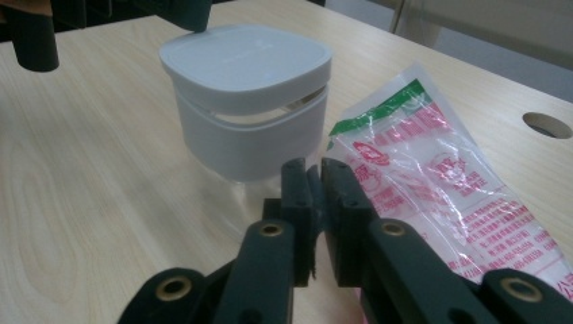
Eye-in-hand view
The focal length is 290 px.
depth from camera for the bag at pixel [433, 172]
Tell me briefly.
Along the camera's viewing axis, the bag at pixel [433, 172] is 19.3 cm out.
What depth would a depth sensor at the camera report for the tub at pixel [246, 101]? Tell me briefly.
The estimated depth of the tub at pixel [246, 101] from the camera is 12.9 cm.
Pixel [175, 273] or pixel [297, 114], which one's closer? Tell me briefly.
Measured from the camera, the closer of pixel [297, 114] and pixel [175, 273] is pixel [175, 273].
